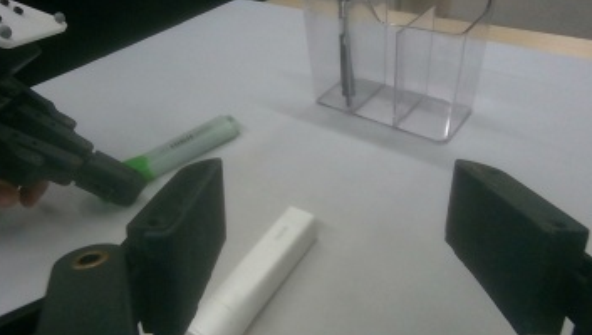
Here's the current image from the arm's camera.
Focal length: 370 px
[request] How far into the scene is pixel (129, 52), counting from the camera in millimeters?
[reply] 488 millimetres
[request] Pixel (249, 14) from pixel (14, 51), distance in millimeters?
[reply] 387 millimetres
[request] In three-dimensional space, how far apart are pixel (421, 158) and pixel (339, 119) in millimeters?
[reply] 81 millimetres
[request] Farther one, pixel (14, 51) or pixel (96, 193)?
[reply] pixel (96, 193)
